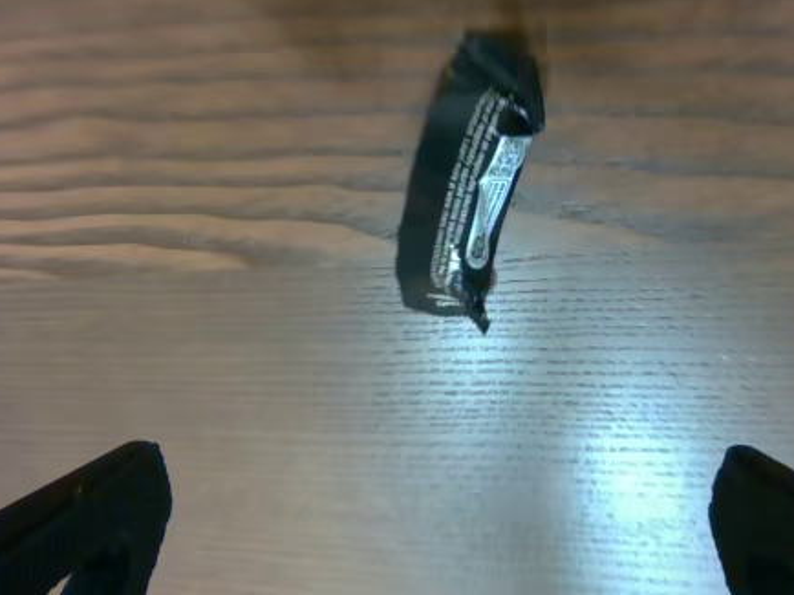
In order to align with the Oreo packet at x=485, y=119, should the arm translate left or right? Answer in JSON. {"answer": "right"}
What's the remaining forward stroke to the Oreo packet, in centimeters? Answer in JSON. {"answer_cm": 8.3}
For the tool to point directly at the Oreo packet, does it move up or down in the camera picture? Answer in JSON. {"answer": "up"}
